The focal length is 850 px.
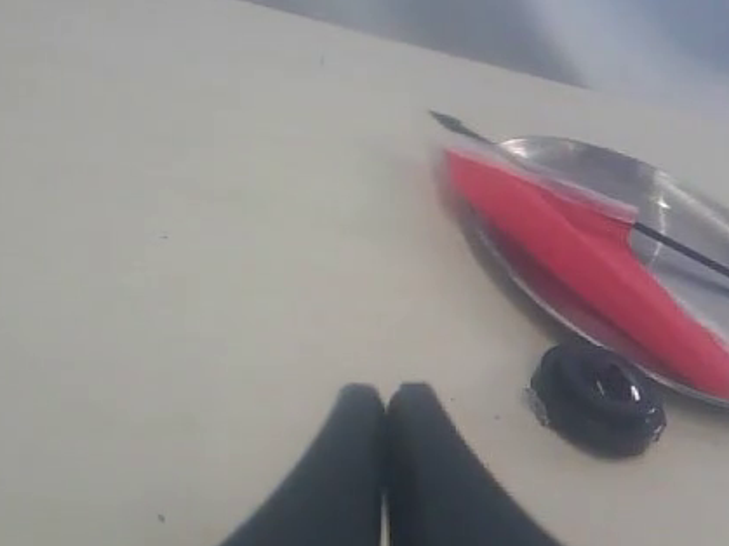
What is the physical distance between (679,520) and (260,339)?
20.2cm

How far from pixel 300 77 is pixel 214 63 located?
0.198 feet

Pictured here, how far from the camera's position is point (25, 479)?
292 millimetres

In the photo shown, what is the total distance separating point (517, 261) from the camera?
0.476 m

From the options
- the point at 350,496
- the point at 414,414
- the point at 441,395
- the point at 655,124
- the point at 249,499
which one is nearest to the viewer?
the point at 350,496

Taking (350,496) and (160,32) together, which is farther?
(160,32)

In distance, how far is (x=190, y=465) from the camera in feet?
1.041

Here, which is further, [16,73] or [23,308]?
[16,73]

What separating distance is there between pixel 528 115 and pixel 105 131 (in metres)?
0.352

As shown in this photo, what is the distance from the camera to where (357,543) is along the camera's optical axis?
0.076 metres

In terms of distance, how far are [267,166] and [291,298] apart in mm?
111

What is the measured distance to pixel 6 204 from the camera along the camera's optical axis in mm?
390

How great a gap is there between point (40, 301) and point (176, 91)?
0.205 m

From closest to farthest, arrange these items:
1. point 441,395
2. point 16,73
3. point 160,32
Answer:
point 441,395 < point 16,73 < point 160,32

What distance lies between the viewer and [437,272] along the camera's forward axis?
1.525ft

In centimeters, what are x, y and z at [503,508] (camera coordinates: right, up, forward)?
(1.3, -2.3, 8.4)

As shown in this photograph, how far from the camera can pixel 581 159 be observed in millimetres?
608

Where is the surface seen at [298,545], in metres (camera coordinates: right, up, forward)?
(-0.006, -0.023, 0.075)

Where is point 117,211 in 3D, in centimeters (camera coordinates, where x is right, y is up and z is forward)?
(-11.7, 3.0, 41.2)

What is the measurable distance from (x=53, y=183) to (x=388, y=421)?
347 mm

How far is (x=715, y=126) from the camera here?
82.3cm

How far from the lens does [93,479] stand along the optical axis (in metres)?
0.300

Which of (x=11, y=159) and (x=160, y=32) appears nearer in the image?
(x=11, y=159)
